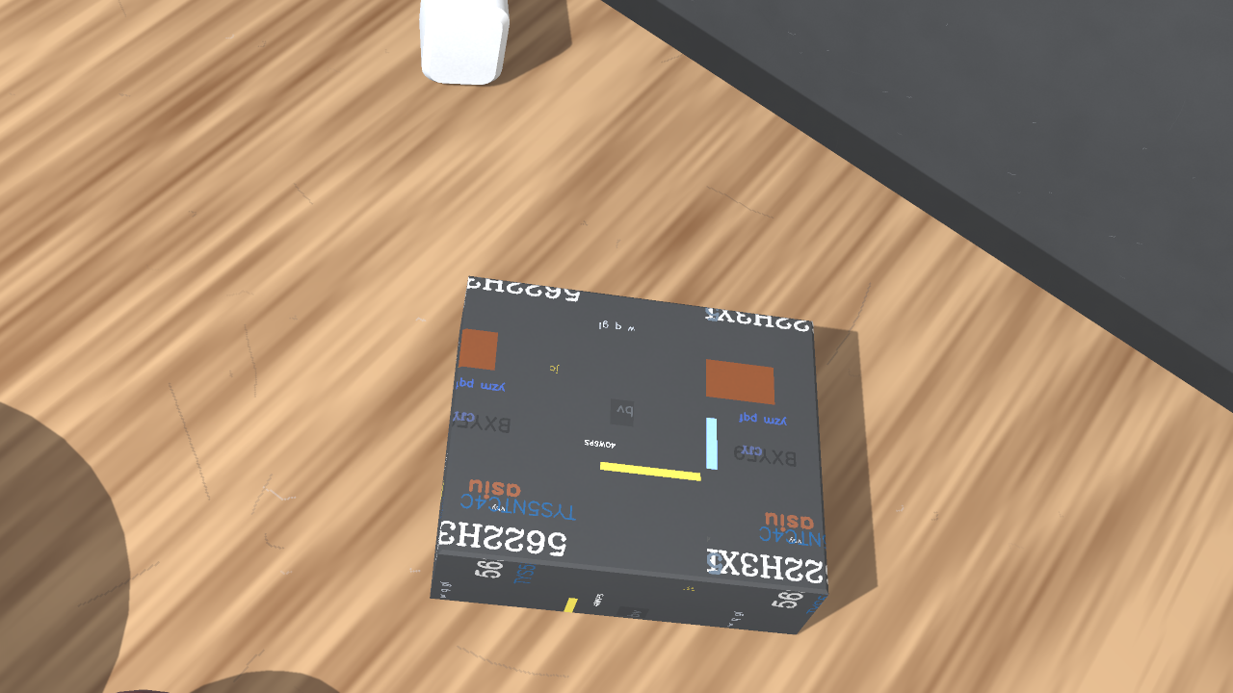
Depth to the box at (632, 461), please.
A. 0.091 metres
B. 0.319 metres
C. 0.600 metres
D. 0.170 metres

B

Can you measure point (528, 353) to the box at (632, 461)?
A. 0.037 metres
B. 0.020 metres

A

Which is farther out, point (891, 363) or point (18, 399)?
A. point (18, 399)
B. point (891, 363)

B

How far away from the viewer does point (590, 492) sit?
A. 0.313 metres
B. 0.480 metres
C. 0.204 metres
D. 0.735 metres

A

Is it point (778, 272) or point (780, 613) that's closer to the camera?
A. point (778, 272)
B. point (780, 613)

B

